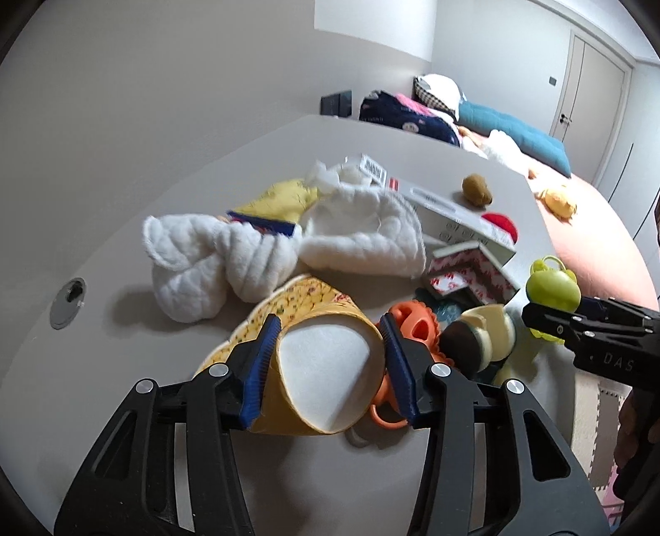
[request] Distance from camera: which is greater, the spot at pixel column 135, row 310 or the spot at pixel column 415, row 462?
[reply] spot at pixel column 135, row 310
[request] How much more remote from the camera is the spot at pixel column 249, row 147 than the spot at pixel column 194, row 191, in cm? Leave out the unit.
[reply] 9.5
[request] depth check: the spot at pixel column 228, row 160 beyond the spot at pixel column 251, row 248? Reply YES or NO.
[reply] YES
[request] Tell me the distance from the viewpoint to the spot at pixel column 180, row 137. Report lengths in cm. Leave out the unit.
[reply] 27.0
